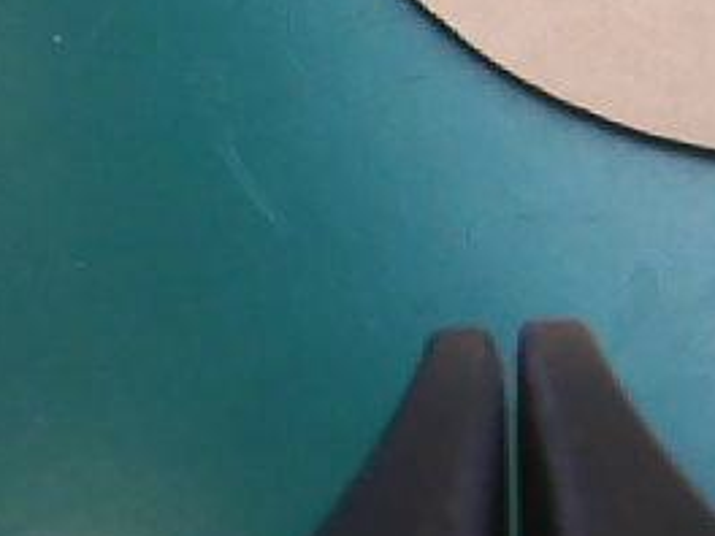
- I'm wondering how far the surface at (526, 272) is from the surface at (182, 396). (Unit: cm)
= 5.9
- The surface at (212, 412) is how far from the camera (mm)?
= 225
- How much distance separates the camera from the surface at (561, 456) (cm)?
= 9.4
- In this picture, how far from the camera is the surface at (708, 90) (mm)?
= 217
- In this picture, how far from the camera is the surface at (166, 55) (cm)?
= 23.4
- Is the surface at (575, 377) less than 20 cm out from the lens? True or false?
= true
